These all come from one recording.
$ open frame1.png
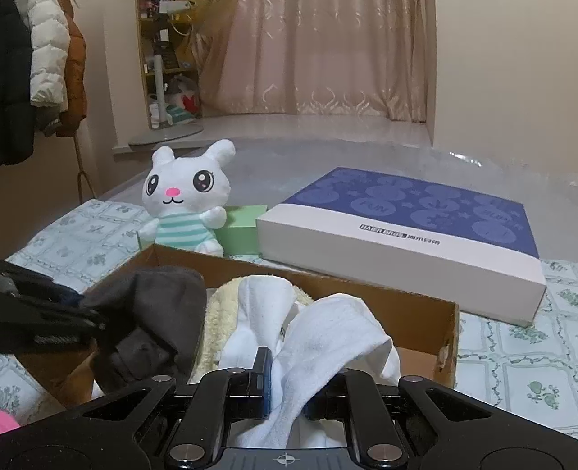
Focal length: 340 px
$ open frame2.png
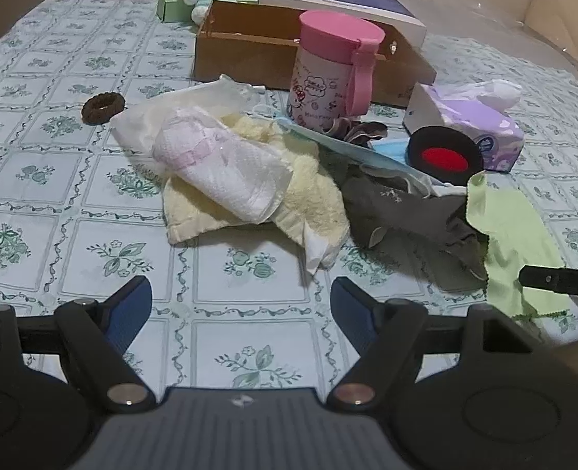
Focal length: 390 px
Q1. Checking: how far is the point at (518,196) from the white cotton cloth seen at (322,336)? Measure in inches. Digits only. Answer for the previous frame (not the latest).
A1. 29.3

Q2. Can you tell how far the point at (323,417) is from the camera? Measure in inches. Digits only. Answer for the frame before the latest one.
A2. 3.6

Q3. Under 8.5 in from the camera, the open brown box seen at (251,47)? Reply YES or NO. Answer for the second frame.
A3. NO

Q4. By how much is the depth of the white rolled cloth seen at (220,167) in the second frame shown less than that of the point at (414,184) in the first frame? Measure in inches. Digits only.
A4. 10.1

